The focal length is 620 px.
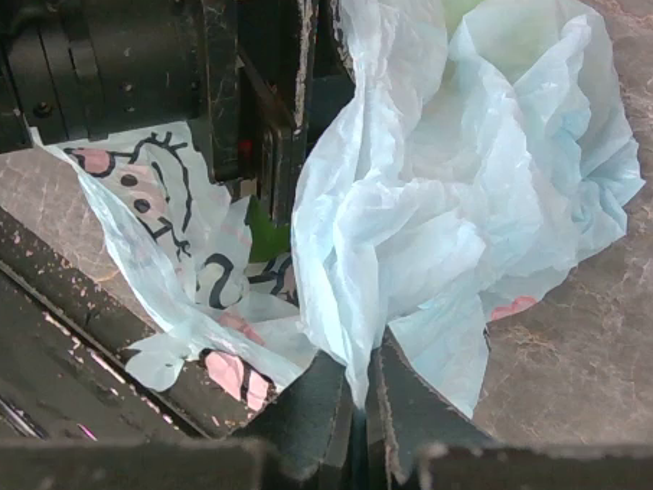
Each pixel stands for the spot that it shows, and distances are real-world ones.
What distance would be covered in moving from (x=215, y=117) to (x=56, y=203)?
277 millimetres

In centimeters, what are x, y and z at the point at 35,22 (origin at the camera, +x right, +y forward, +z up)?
(-8.5, 19.0, 6.5)

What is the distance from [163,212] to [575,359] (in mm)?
221

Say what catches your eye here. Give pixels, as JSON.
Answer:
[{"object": "plastic bag", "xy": [451, 201]}]

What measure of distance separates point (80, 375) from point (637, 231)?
13.68 inches

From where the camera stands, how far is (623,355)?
31.5 cm

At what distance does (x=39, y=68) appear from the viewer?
0.19 m

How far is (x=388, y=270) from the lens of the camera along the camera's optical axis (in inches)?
5.63

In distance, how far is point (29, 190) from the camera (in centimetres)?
46.0

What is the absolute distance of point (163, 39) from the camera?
7.97 inches

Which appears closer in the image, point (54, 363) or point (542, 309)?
point (542, 309)

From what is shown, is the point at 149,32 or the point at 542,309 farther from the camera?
the point at 542,309

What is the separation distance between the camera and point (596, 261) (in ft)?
1.09

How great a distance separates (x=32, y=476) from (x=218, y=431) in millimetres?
359

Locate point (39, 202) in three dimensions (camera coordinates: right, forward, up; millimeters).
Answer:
(-202, 455, 30)

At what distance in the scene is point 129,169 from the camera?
0.25 m

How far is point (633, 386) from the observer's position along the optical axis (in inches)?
12.19

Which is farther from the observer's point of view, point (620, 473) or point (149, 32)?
point (149, 32)
